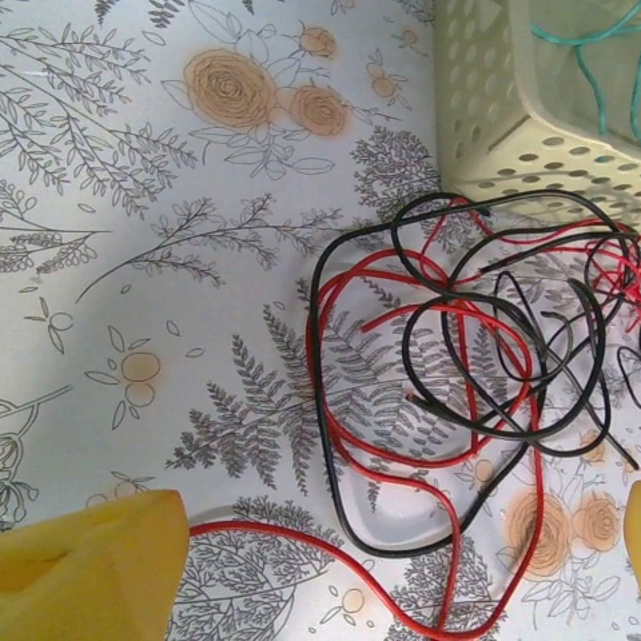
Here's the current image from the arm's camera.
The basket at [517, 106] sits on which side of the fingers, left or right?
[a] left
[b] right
b
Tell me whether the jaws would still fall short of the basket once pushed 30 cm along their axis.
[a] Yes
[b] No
b
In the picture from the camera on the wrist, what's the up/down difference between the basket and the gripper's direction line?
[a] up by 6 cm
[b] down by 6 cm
a
